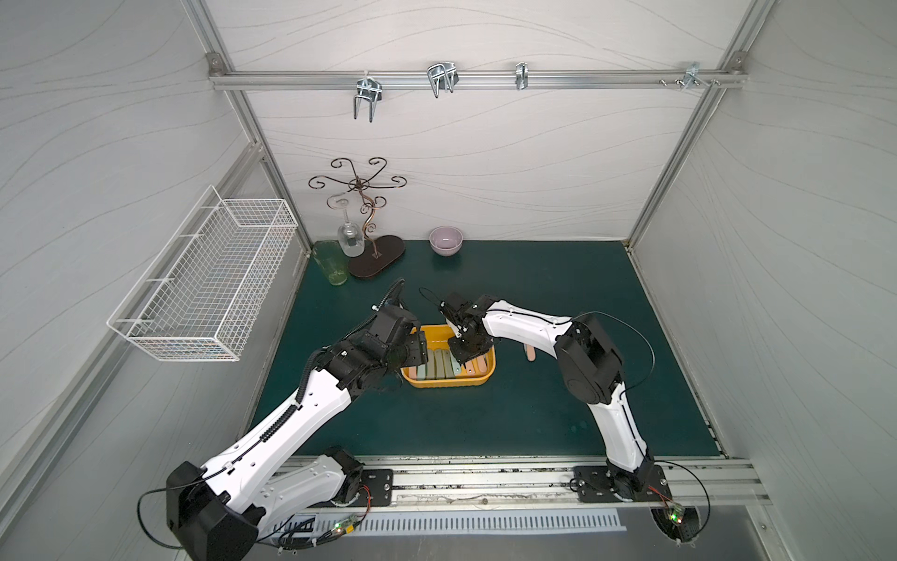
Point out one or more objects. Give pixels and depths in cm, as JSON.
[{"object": "aluminium base rail", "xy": [528, 482], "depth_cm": 77.0}, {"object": "bronze scroll cup stand", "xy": [378, 257], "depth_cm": 117.9}]
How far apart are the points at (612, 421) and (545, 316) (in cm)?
21.4
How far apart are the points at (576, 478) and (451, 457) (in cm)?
28.8
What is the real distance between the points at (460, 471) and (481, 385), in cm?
20.3
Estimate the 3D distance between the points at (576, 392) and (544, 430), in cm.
31.6
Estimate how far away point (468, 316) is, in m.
0.71
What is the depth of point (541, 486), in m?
0.77
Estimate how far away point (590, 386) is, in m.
0.54
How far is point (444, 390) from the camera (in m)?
0.90
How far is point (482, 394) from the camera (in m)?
0.90
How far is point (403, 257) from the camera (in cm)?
121.0
